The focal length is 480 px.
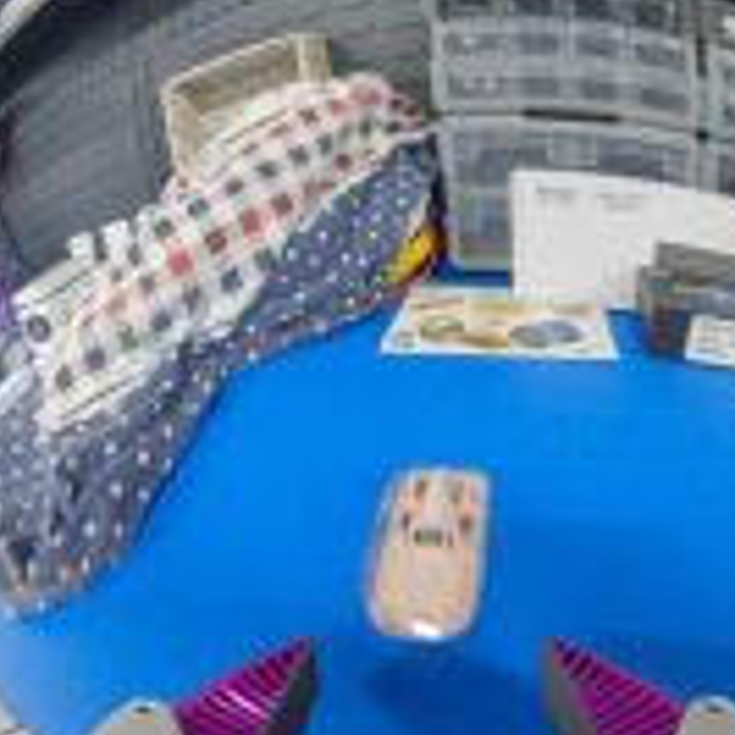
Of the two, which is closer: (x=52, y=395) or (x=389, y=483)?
(x=389, y=483)

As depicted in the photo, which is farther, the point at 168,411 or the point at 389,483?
the point at 168,411

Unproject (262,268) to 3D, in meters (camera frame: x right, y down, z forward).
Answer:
(-0.097, -0.094, 0.434)

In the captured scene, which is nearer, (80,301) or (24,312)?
(80,301)

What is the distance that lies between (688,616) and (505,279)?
0.43 meters

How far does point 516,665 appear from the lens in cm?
17.9

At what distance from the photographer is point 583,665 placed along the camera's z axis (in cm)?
11.0

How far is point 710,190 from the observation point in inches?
15.52

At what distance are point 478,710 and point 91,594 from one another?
251 millimetres

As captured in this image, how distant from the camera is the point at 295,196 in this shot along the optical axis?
44.2 cm

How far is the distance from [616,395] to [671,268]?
0.573 feet

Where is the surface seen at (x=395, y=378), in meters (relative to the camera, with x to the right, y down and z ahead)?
(0.023, 0.009, 0.403)

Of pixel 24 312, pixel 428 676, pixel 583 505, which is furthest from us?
pixel 24 312

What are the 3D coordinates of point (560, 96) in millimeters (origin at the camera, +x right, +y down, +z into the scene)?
(188, -298, 421)

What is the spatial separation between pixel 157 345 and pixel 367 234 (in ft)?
0.73

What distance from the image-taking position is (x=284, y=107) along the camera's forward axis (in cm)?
48.4

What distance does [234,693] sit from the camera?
10.3 cm

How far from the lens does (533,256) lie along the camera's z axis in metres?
0.46

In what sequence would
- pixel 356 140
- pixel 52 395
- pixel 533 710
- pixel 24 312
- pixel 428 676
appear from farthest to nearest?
1. pixel 24 312
2. pixel 356 140
3. pixel 52 395
4. pixel 428 676
5. pixel 533 710

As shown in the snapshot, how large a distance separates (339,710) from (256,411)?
0.858 ft

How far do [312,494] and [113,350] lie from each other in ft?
0.78

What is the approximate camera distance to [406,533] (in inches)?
9.40

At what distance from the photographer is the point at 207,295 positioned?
0.42 metres
